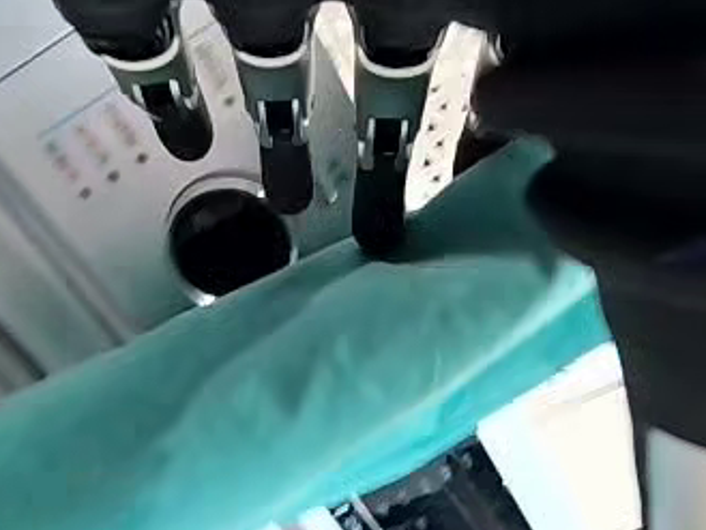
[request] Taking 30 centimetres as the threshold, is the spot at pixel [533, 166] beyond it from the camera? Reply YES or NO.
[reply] NO
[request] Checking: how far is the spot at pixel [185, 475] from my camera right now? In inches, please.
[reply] 5.2 inches
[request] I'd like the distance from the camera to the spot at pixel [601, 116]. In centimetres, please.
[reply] 6.4 centimetres
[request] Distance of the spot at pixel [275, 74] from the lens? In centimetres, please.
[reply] 14.3 centimetres
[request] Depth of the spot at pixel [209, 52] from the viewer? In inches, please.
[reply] 10.4 inches
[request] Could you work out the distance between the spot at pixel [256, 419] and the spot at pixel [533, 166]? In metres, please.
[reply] 0.082 metres
